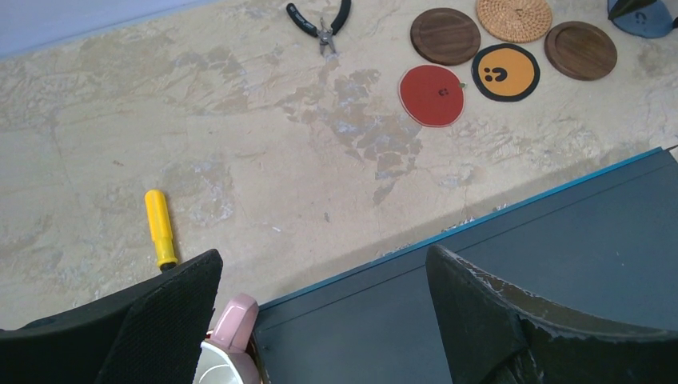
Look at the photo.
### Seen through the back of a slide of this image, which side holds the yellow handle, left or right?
Right.

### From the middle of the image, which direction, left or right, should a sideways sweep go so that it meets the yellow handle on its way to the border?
Left.

